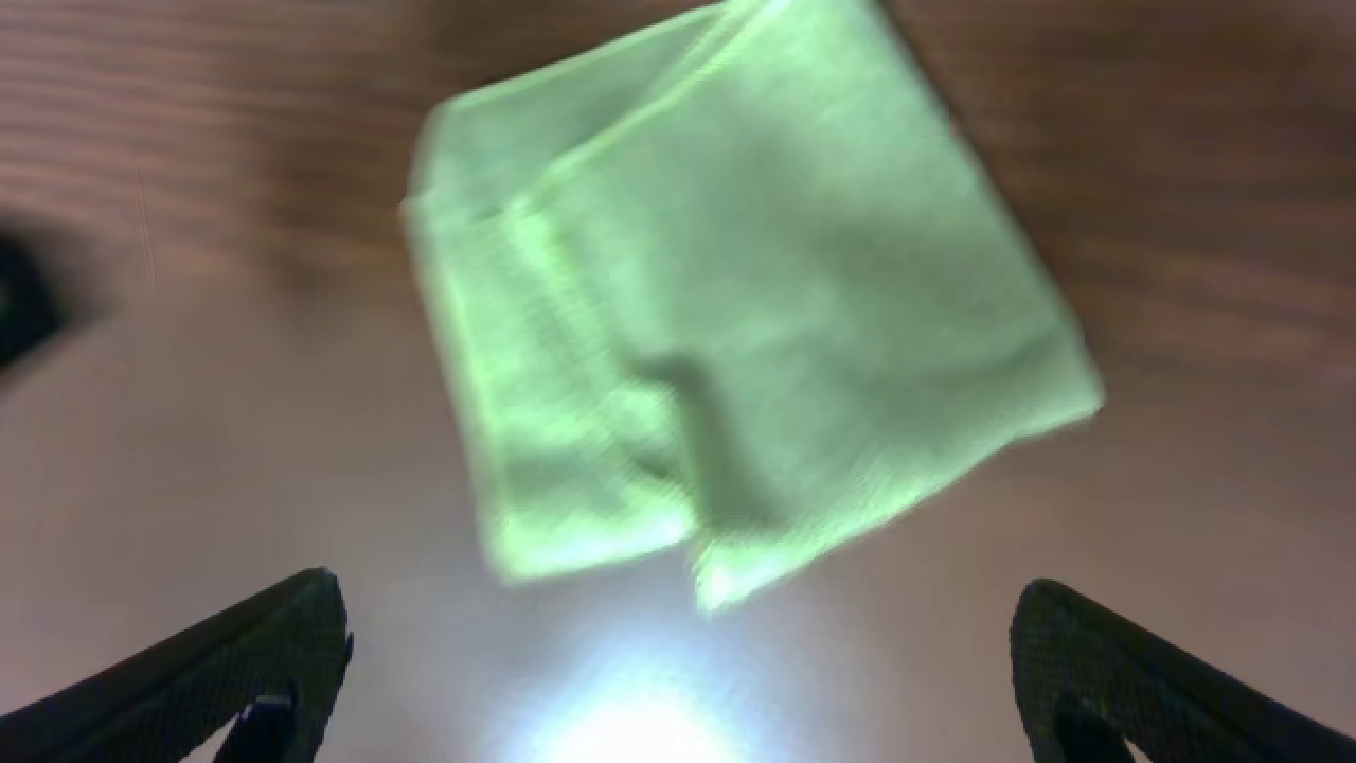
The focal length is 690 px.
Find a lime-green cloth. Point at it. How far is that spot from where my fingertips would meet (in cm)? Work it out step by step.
Where the fingertips would meet: pixel (670, 631), depth: about 9.5 cm
Lime-green cloth: pixel (755, 329), depth: about 21.2 cm
Ahead = object depth - fingertip depth = 21.2 - 9.5 = 11.7 cm
Right of the fingertips: about 2.6 cm
Down from the fingertips: about -5.0 cm
Straight-line distance = sqrt(ahead^2 + right^2 + down^2) = sqrt(11.7^2 + 2.6^2 + (-5.0)^2) = 13.0 cm
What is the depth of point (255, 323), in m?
0.245
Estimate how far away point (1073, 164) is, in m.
0.206
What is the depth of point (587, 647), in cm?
22.0
